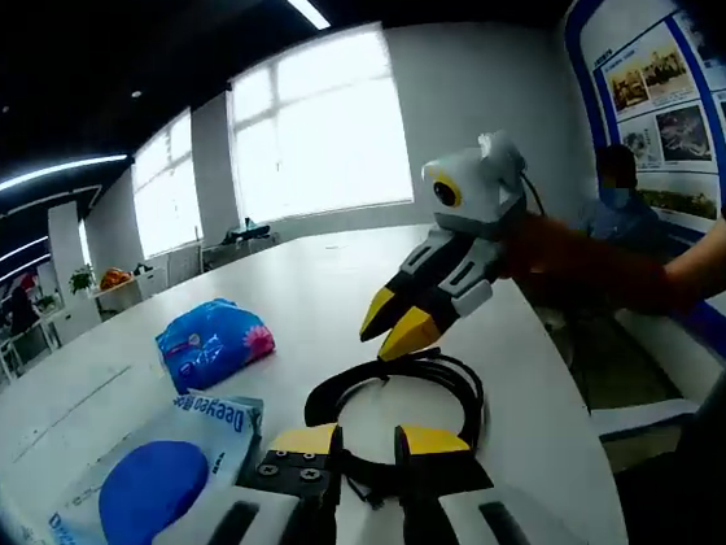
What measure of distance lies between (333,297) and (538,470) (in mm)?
410

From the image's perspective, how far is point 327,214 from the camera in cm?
248.3

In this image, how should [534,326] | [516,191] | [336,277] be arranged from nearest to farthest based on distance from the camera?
1. [516,191]
2. [534,326]
3. [336,277]

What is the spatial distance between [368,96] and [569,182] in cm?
185.5

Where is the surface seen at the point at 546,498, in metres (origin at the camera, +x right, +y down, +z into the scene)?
(0.098, 0.119, 0.082)

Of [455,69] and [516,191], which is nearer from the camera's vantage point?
[516,191]

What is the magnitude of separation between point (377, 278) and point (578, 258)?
39.5 cm

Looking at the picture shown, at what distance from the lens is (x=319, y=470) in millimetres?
67

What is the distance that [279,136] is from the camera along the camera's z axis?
8.100 feet

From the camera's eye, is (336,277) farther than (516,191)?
Yes

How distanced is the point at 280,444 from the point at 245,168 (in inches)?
124.06

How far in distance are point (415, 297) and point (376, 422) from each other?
11.0cm

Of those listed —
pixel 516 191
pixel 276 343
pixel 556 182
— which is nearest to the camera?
pixel 516 191

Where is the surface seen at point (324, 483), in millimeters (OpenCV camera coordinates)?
(-12, 59, 60)

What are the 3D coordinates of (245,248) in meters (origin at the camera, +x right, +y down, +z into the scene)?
(-1.179, -0.256, 2.577)

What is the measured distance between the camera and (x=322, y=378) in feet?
0.804

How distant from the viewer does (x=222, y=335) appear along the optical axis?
268mm

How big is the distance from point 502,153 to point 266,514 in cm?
23.7

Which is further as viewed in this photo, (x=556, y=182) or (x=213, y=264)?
(x=213, y=264)

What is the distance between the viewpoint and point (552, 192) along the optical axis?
1743 mm

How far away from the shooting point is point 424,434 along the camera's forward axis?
9.0 cm

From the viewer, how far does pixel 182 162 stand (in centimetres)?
293.4

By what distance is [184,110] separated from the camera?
2.708 meters
